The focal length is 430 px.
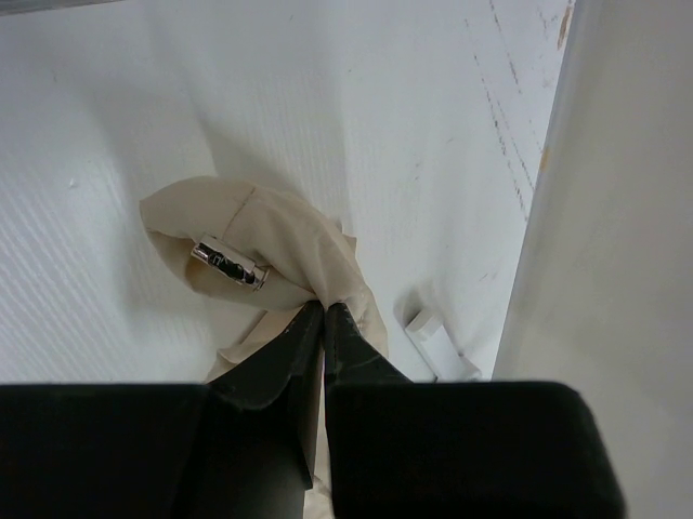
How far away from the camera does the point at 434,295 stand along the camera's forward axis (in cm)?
41.3

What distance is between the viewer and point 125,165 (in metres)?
0.19

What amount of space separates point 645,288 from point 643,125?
0.16m

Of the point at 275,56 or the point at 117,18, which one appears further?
the point at 275,56

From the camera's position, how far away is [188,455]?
0.100ft

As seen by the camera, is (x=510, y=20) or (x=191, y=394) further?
(x=510, y=20)

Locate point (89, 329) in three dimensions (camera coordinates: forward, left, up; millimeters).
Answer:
(216, 134, -33)

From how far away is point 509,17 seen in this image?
303 mm

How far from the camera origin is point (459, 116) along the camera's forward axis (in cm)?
31.7

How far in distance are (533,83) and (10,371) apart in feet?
1.35

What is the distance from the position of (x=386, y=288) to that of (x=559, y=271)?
0.25m

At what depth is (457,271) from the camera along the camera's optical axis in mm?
420

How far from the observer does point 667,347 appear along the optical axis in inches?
16.67

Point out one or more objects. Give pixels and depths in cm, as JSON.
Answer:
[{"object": "small metal clasp", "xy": [230, 263], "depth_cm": 15.3}]

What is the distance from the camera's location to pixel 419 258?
369 mm

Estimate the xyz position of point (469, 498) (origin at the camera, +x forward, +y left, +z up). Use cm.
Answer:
(2.9, -0.8, -1.6)

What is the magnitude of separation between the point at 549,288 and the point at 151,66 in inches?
18.89

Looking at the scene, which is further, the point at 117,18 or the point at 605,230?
the point at 605,230
